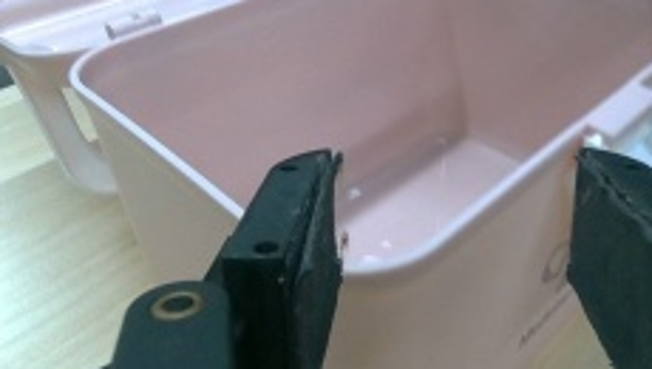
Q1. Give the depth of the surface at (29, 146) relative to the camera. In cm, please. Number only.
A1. 42.2

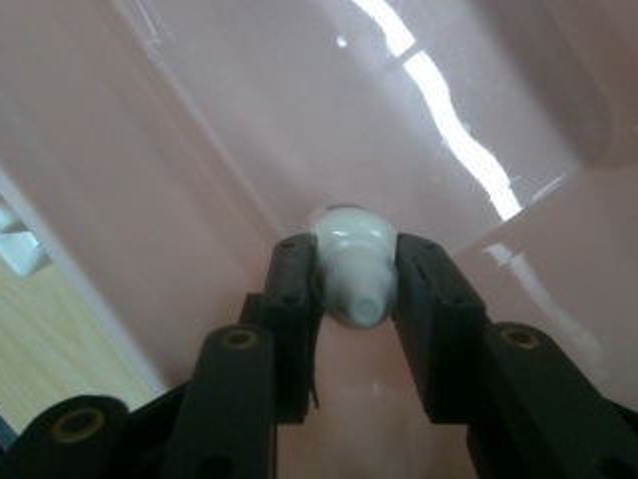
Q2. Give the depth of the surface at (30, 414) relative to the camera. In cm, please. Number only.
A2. 22.1

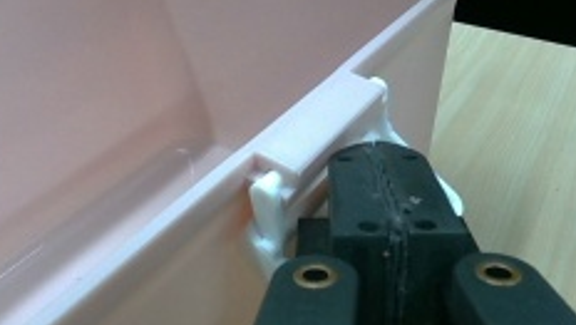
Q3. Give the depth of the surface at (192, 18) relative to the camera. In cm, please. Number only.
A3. 26.1

